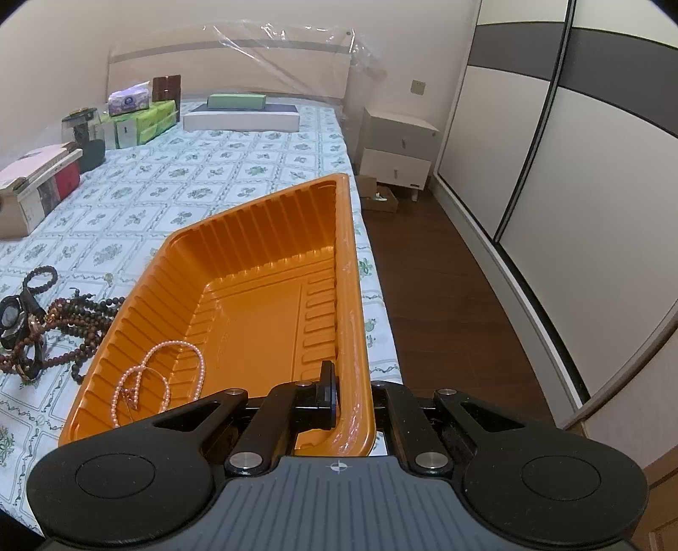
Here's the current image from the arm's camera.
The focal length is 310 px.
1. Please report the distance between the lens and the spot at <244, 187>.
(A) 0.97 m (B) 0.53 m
B
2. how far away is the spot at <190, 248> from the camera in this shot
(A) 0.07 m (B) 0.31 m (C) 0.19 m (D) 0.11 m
B
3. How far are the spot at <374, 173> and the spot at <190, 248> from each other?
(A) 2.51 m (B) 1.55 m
B
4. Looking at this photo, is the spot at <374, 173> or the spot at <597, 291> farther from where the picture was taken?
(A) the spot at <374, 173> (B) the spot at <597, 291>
A
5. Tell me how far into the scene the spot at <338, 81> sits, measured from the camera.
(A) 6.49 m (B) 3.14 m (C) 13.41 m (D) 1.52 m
D
